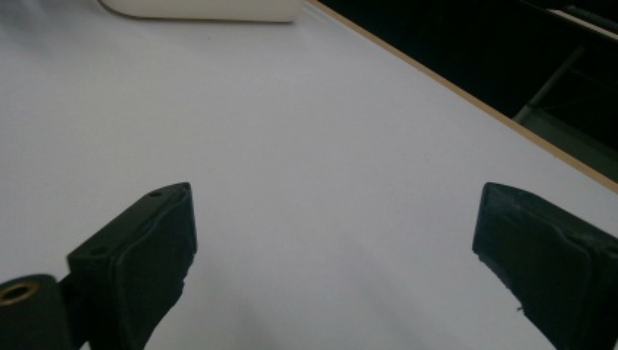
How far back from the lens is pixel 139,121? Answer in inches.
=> 8.1 inches
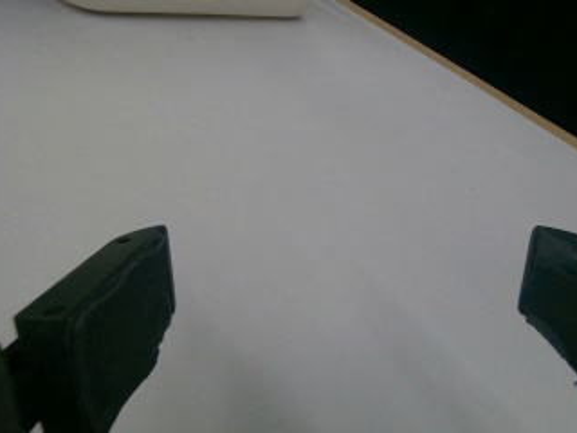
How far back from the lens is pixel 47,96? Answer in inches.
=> 8.6 inches
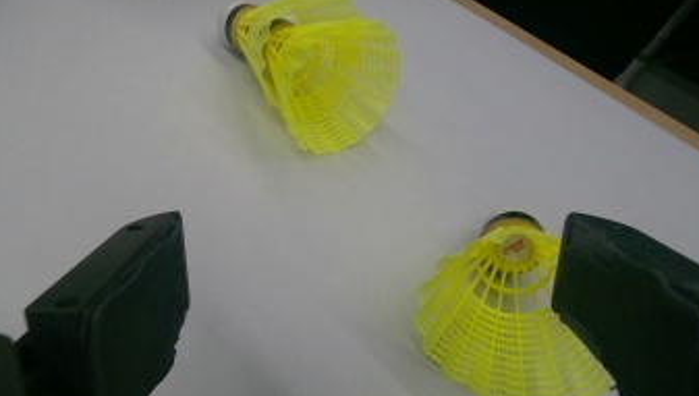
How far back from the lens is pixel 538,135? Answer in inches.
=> 11.6 inches
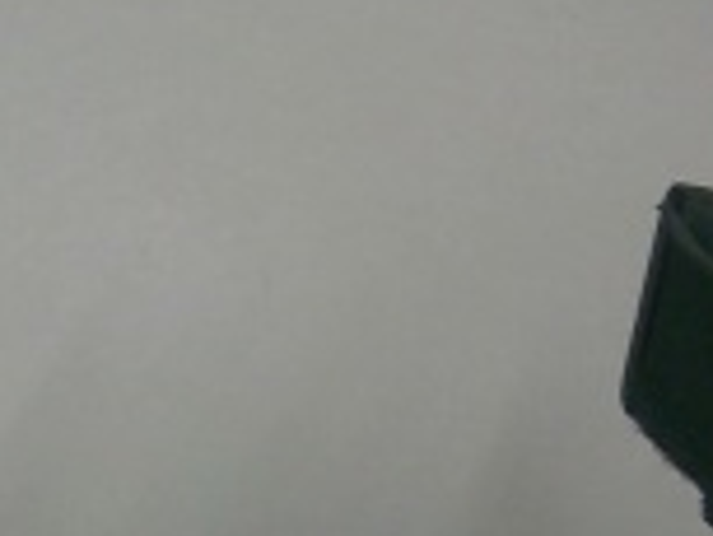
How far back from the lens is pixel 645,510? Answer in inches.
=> 6.1 inches
